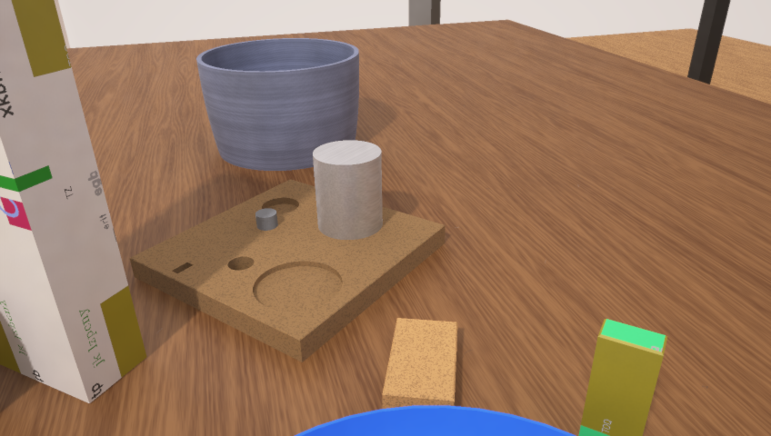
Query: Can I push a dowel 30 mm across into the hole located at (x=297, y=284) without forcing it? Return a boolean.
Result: true
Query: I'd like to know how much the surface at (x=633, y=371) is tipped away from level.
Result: 90°
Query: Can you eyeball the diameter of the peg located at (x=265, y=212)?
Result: 15 mm
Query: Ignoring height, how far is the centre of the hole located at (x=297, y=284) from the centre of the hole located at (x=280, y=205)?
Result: 111 mm
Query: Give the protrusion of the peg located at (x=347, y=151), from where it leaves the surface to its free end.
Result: 55 mm
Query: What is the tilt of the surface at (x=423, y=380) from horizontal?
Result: 0°
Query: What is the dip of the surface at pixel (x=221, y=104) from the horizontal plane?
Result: 87°
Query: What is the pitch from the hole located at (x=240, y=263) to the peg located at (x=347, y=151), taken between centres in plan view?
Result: 84 mm
